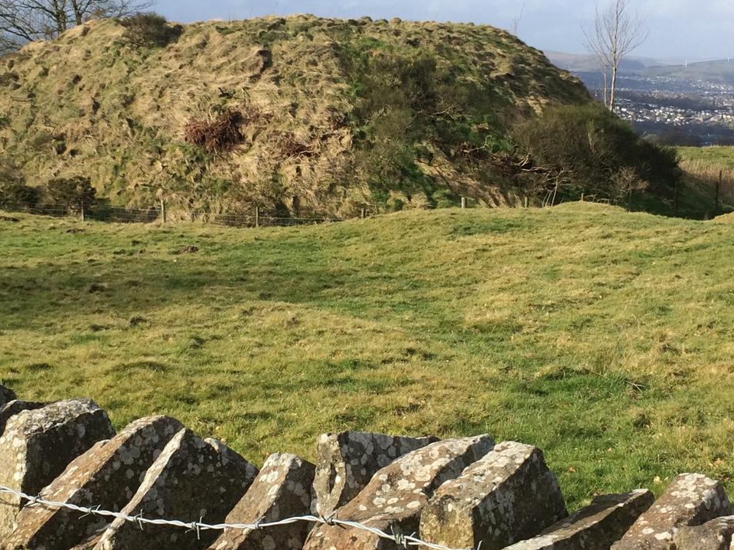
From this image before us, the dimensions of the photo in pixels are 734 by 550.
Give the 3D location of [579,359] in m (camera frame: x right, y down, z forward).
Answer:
(3.07, 1.21, 14.79)

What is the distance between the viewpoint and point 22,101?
47.7 m

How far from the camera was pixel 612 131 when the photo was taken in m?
40.9

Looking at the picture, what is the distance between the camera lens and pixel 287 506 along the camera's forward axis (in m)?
3.54

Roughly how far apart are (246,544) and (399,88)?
40412mm

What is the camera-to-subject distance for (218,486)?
3835mm

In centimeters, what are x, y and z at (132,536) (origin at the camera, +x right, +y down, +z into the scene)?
(-81, 90, 354)

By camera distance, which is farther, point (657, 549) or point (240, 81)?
point (240, 81)

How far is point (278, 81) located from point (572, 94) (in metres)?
14.1

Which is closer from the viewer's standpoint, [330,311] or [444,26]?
[330,311]

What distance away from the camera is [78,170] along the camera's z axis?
4236cm

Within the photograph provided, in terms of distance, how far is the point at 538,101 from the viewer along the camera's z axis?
147 ft

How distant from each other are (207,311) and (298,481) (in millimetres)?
15881

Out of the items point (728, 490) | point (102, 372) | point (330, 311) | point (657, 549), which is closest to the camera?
point (657, 549)

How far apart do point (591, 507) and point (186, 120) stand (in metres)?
41.5

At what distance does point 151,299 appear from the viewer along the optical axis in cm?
2070

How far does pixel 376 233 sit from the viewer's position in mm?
30189

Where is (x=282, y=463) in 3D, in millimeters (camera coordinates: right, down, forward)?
(-303, 666, 3632)

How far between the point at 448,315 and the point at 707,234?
28.0ft

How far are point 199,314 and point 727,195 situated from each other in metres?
31.7

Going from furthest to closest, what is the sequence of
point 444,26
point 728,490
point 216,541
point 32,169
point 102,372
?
point 444,26
point 32,169
point 102,372
point 728,490
point 216,541

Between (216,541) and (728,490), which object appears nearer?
(216,541)

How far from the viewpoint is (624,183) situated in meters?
38.9
